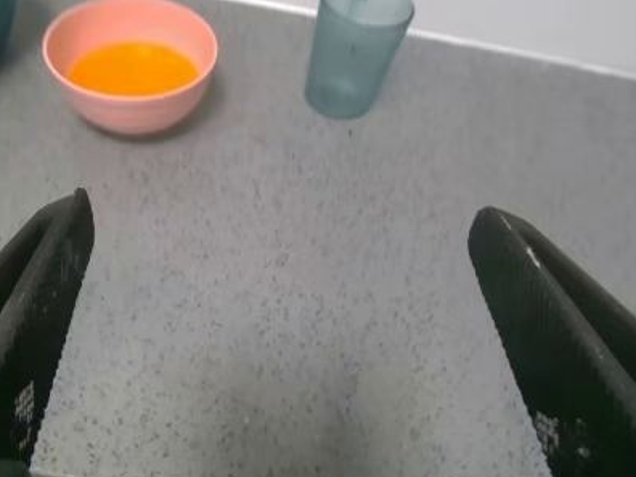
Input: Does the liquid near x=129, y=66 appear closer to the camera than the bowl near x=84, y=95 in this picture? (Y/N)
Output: N
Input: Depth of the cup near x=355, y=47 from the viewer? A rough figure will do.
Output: 46 centimetres
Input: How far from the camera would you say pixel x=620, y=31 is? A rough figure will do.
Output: 65 centimetres
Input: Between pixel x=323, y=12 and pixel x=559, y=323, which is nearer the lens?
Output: Pixel x=559, y=323
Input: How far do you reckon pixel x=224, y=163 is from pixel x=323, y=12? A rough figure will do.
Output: 16 centimetres
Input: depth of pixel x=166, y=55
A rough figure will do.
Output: 49 centimetres
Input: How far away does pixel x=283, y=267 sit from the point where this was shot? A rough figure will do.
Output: 42 centimetres
